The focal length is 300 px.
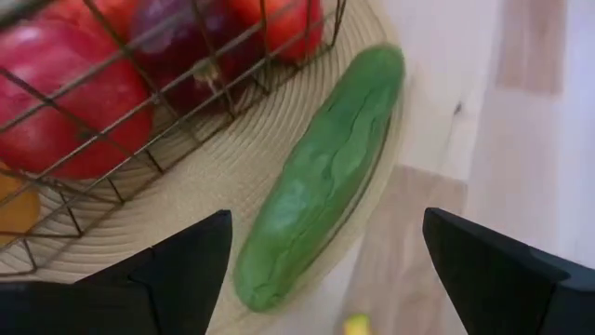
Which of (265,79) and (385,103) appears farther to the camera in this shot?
(265,79)

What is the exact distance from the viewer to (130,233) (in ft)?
0.575

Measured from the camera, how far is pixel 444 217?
0.095m

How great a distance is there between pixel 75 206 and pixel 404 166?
0.200 metres

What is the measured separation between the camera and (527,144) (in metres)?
0.172

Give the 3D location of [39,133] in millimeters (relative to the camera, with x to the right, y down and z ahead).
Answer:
(-119, -17, 135)

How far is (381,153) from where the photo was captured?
17.9 cm

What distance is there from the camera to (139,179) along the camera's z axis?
0.610 feet

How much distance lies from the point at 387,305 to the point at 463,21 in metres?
0.203

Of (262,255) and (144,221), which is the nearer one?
(262,255)

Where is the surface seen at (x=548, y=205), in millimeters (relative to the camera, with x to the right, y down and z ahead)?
(130, 18, 156)

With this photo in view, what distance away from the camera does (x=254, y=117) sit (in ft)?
0.656

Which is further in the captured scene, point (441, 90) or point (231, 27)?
point (441, 90)

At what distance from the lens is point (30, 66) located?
138mm

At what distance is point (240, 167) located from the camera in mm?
186

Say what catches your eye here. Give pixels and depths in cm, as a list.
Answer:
- green cucumber (320, 177): 14.0 cm

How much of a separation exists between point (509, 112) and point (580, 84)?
5.0cm

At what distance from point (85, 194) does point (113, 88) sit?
7.3 centimetres
